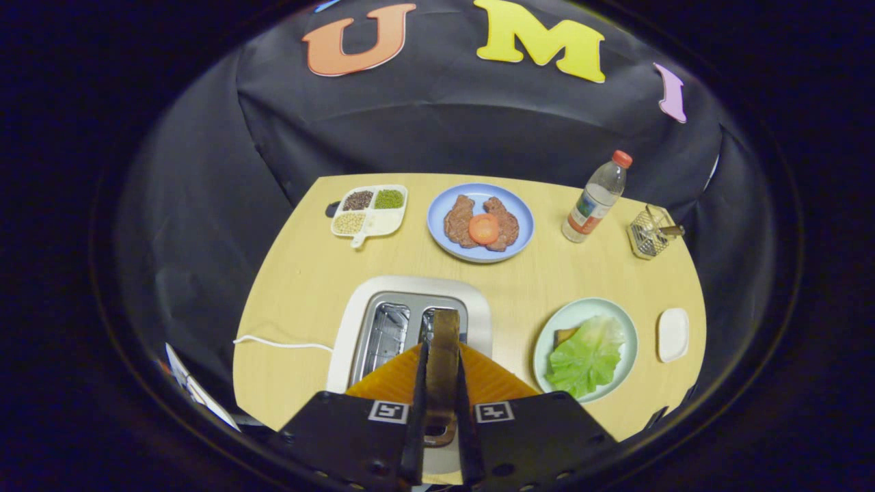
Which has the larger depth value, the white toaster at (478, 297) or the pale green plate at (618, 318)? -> pale green plate
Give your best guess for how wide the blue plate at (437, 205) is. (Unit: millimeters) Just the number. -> 212
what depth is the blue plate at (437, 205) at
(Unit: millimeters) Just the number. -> 440
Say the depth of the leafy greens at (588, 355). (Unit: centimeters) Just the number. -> 23
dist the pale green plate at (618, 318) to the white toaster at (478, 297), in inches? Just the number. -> 12
